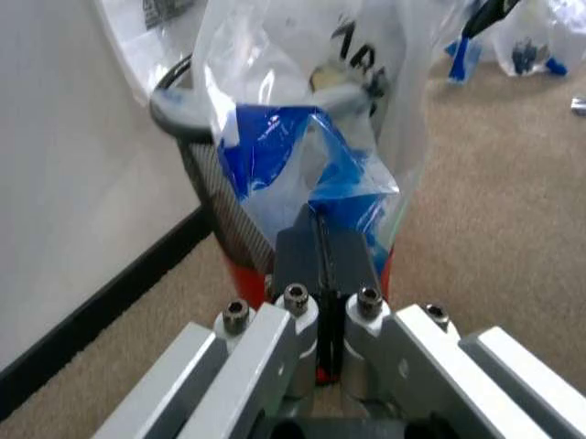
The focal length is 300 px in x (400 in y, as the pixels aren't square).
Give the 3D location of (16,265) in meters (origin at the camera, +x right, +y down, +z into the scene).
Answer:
(-0.358, 0.042, 0.384)

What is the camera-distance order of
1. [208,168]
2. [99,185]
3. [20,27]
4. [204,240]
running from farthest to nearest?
1. [204,240]
2. [99,185]
3. [20,27]
4. [208,168]

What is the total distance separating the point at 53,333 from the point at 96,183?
17.4 centimetres

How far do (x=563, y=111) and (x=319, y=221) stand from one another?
2.401ft

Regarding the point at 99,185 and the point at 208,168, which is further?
the point at 99,185

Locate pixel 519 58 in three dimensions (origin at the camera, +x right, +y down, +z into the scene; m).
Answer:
(0.537, -0.288, 0.698)

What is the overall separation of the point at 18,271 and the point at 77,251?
6.5cm

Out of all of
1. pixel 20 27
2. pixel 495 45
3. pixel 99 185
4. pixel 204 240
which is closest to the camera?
pixel 20 27

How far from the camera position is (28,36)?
347mm

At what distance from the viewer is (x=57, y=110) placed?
379 mm

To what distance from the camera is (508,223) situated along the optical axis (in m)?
0.447

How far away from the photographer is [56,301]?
0.425 meters

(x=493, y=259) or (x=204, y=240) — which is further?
(x=204, y=240)

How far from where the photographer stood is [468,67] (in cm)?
76.1

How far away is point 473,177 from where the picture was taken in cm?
53.1

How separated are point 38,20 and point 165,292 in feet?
1.049

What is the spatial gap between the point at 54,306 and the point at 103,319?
0.215 ft

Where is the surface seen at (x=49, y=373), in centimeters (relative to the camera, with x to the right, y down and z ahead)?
(-35.2, 16.6, 43.2)

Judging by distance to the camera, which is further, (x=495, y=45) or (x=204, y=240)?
(x=495, y=45)

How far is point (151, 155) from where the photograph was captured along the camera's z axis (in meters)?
0.475

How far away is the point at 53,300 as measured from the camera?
0.422 metres

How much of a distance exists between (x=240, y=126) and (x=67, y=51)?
0.377 m

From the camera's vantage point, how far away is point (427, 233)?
0.472m
